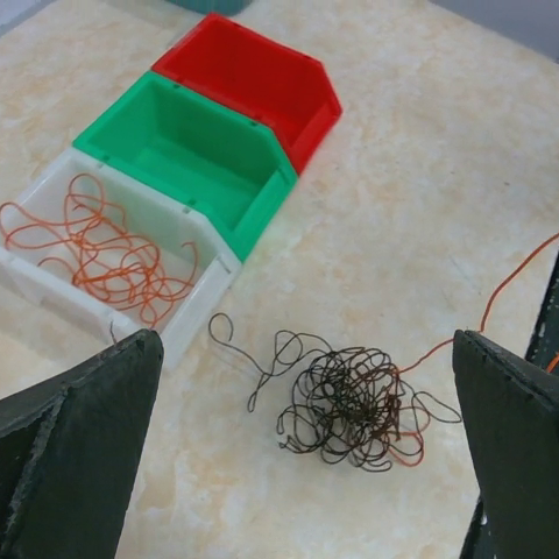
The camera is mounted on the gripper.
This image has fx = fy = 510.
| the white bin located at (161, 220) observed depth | 45.4 cm |
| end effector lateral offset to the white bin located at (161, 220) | Left 13.0 cm |
